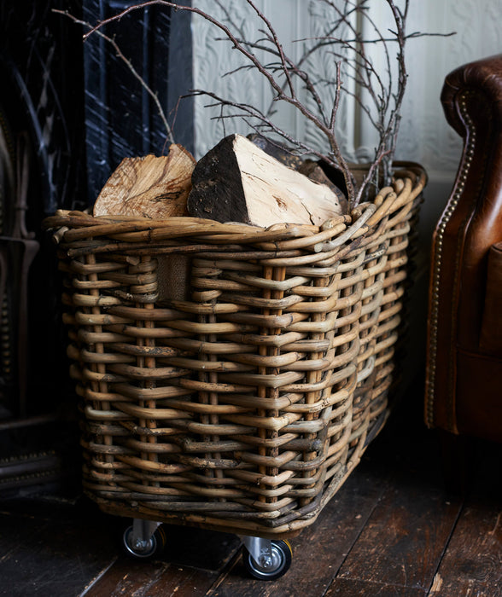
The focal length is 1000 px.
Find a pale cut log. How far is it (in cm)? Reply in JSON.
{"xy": [255, 188], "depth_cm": 160.5}
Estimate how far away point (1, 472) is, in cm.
195.9
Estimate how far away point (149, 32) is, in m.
2.095
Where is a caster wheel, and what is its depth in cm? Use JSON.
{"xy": [271, 566], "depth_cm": 169.4}
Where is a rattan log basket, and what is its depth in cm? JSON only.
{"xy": [234, 358], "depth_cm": 154.2}
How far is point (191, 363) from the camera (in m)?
1.553
